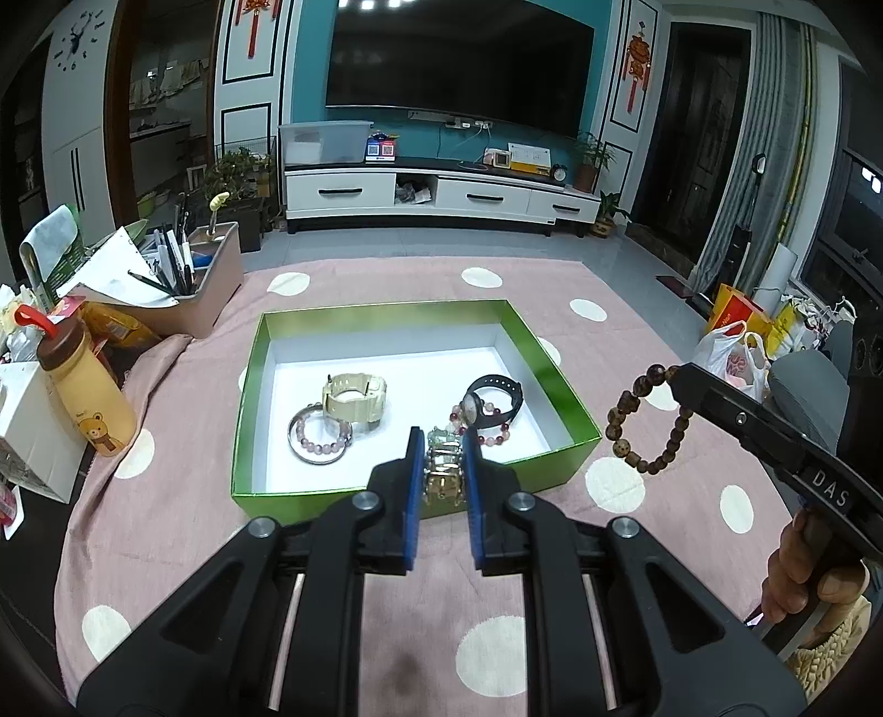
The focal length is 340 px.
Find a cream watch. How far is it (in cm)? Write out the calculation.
Location: (363, 409)
Edges: (322, 398), (385, 398)
Apparent size = 385 − 322 = 63 px
Real size ≈ 5.7 cm
Depth = focal length × real size / apparent size = 340 × 5.7 / 63 = 30.8 cm
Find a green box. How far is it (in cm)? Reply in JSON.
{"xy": [424, 330], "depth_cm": 38.5}
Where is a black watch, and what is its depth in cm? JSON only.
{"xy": [473, 414], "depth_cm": 31.7}
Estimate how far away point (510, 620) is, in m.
0.189
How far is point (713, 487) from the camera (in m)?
0.285
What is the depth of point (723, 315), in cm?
114.8
